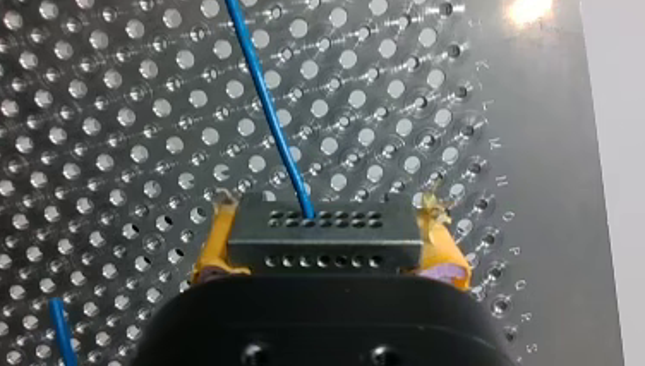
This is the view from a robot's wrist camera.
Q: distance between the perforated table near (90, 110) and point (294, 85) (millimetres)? 109 millimeters.
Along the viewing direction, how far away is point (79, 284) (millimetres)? 303 millimeters.
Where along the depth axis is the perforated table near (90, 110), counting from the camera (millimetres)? 278 millimeters.
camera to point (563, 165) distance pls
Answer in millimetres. 294 millimeters.
